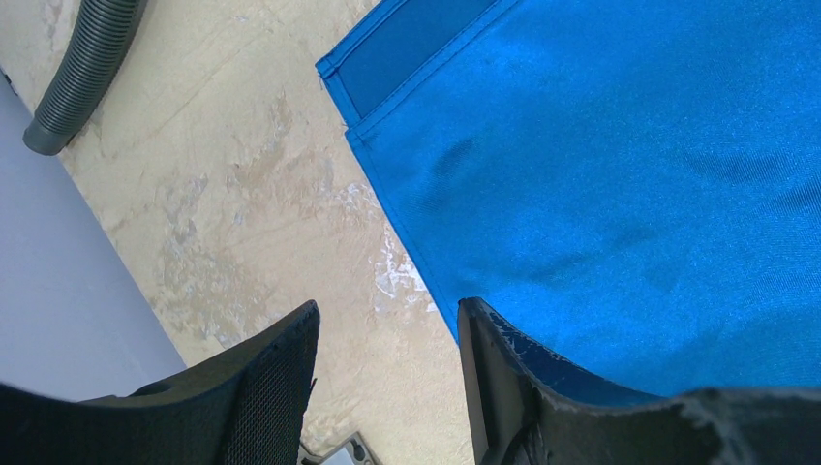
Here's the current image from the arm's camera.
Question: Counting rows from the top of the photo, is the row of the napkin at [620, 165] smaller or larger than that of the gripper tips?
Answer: The row number is smaller for the napkin at [620, 165].

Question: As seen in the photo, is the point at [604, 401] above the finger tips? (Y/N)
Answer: N.

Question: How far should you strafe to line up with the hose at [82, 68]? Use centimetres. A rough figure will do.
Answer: Probably 20 centimeters to the left.

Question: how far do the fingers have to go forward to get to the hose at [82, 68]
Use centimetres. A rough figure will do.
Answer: 17 centimeters ahead.

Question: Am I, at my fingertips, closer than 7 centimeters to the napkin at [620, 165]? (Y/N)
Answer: N

